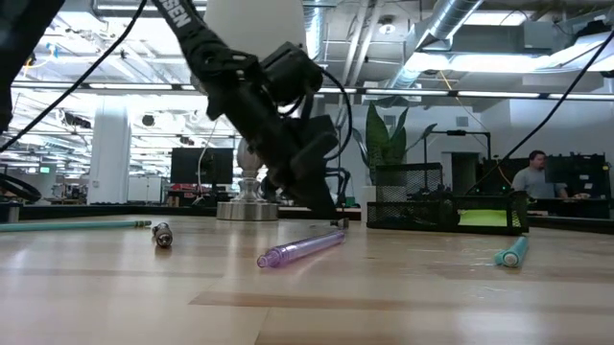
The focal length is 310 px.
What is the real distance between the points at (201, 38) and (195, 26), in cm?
2.6
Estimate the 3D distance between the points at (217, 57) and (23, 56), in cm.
25.8
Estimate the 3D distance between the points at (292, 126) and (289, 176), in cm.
7.0
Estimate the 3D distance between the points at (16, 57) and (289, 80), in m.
0.35
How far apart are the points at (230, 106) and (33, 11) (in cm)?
27.3
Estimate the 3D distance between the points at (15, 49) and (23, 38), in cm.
1.6
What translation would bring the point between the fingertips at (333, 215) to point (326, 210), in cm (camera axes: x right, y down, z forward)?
-1.0, -0.8, -1.4
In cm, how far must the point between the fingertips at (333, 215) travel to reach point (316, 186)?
5.0
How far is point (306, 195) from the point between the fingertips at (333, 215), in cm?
5.5
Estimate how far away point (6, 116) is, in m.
0.41
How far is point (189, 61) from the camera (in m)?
0.38
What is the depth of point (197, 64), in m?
0.38
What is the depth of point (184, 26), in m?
0.40
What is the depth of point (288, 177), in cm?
43.1
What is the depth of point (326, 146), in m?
0.34
